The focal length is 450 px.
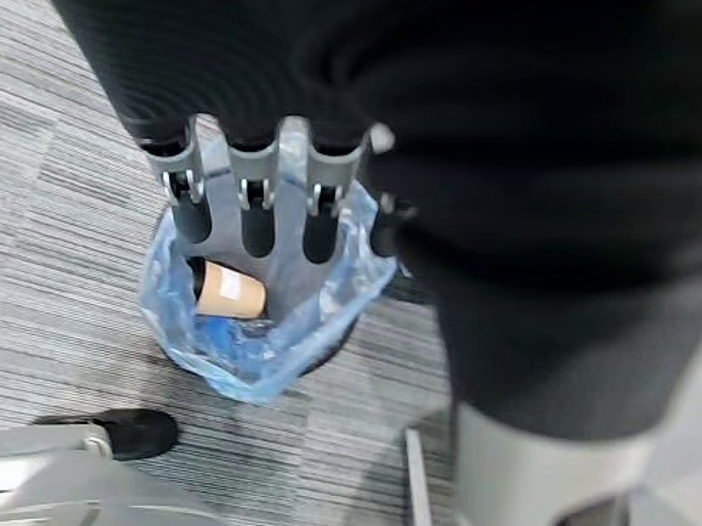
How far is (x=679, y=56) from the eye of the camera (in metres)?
0.043

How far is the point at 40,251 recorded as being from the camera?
53.9cm

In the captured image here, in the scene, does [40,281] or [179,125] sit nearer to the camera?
[179,125]

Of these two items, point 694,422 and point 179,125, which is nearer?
point 179,125

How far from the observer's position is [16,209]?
1.770 ft

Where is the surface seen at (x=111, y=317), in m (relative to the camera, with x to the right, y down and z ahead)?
(-0.304, 0.069, 0.551)

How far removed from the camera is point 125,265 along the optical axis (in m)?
0.572

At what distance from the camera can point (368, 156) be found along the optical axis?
0.068m

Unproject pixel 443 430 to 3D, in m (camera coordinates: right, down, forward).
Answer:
(0.148, 0.270, 0.704)

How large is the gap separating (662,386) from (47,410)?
0.619 metres

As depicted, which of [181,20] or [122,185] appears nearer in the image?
[181,20]

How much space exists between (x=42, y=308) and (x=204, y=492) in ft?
0.997

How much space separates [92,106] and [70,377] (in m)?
0.352

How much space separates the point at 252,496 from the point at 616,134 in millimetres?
633

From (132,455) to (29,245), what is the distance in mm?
284

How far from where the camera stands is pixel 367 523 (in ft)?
2.030

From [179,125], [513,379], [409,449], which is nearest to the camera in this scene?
[513,379]

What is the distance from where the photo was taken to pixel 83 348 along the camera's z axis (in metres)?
0.531

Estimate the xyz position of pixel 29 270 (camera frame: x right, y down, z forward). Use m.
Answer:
(-0.390, 0.009, 0.529)

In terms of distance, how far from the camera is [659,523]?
74.7 cm

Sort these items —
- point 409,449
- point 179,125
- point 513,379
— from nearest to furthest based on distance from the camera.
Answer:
point 513,379
point 179,125
point 409,449

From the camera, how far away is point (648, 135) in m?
0.045

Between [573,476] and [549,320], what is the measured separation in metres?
0.023
